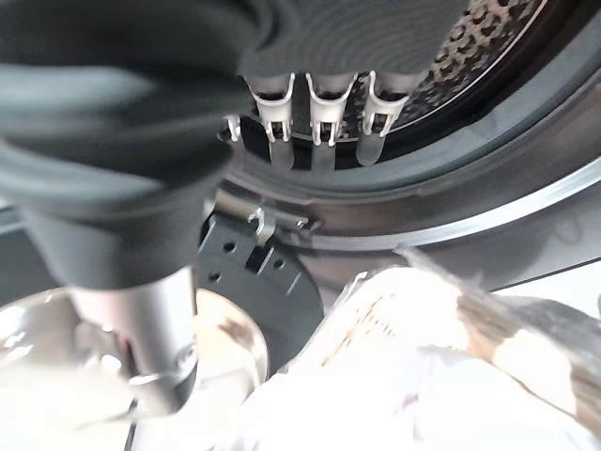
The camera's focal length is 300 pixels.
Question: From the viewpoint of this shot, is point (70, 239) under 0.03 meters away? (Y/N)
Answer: N

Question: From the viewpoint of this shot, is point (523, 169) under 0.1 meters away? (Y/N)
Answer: N

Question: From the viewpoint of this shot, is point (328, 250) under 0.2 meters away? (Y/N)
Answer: N

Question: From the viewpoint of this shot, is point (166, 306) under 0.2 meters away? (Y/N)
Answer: Y

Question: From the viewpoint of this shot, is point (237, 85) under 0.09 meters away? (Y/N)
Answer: Y

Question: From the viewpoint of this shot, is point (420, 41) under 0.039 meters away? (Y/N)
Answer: N

